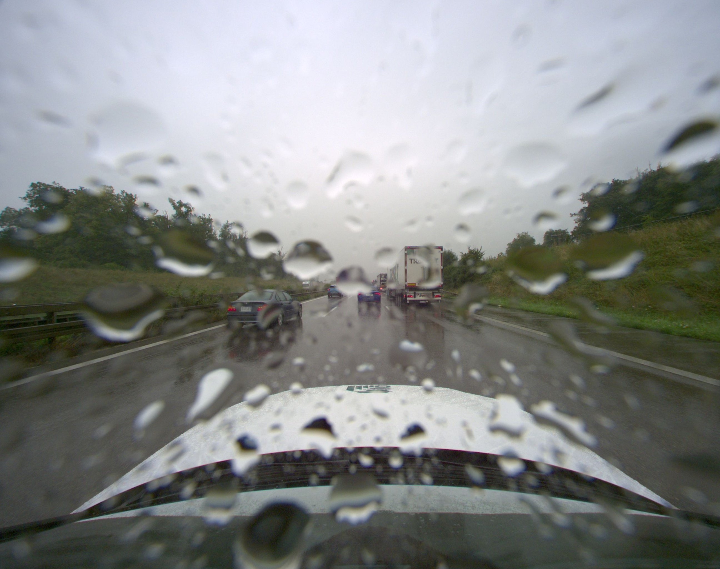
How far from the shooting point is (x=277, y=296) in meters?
9.89

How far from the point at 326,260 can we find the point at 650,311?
68.3 meters

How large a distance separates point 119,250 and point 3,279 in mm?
28863

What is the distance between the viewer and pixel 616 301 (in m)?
13.3

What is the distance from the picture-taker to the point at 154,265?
6361 cm

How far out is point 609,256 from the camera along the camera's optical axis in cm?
1741

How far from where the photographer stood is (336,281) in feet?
249

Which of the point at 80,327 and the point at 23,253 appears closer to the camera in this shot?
the point at 80,327

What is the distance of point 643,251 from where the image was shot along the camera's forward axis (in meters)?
15.4

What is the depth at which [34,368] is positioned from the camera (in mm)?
5394

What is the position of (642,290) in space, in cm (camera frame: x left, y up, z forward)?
(-1330, -37, 1292)

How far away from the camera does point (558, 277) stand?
19457 millimetres

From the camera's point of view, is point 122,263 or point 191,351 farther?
point 122,263

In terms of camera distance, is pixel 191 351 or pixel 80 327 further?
pixel 191 351

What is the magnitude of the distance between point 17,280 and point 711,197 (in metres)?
122

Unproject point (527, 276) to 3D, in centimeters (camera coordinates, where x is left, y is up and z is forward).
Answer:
(-1402, 51, 2326)

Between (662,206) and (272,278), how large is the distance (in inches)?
4000

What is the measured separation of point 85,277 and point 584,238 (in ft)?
184

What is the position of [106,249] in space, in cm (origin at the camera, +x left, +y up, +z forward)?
(5005, 635, 5223)

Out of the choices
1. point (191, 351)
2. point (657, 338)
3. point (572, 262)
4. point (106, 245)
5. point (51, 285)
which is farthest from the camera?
point (106, 245)

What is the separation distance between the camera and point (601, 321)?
10303mm

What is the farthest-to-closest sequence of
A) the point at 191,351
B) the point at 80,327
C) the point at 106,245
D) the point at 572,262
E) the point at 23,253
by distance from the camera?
the point at 23,253, the point at 106,245, the point at 572,262, the point at 191,351, the point at 80,327

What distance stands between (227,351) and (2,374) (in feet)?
14.5
